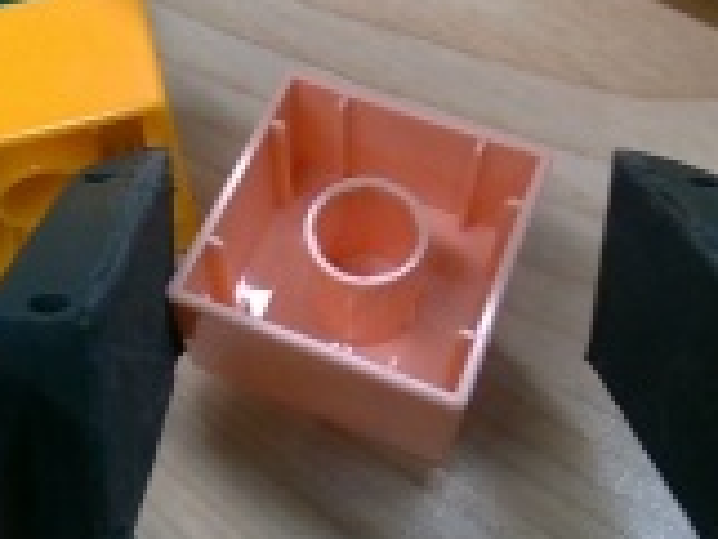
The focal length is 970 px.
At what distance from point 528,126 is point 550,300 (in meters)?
0.029

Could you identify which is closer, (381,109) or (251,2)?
(381,109)

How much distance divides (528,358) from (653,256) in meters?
0.033

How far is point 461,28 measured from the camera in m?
0.144

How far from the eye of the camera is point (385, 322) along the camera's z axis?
97 millimetres

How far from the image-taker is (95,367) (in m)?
0.068

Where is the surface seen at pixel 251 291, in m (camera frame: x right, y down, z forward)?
(-0.011, 0.002, 0.102)

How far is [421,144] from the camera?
0.322 ft

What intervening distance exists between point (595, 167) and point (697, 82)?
0.072ft

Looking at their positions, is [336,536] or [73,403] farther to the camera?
[336,536]

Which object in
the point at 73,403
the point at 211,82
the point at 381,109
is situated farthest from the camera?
the point at 211,82

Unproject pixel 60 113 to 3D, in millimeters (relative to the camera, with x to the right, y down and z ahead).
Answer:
(-31, -16, 98)

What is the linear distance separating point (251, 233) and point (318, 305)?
1.1cm

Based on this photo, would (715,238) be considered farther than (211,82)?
No

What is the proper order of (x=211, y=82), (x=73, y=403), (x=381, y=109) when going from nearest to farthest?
(x=73, y=403) → (x=381, y=109) → (x=211, y=82)

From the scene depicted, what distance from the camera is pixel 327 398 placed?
0.301 ft

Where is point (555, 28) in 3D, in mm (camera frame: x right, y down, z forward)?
(29, -36, 144)

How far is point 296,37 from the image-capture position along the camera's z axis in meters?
0.143

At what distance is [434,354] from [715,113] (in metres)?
0.062

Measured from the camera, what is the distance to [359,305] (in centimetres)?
9.3

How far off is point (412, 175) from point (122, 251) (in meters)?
0.037

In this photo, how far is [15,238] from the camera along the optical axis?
0.121 m

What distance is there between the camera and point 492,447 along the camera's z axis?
0.379 ft
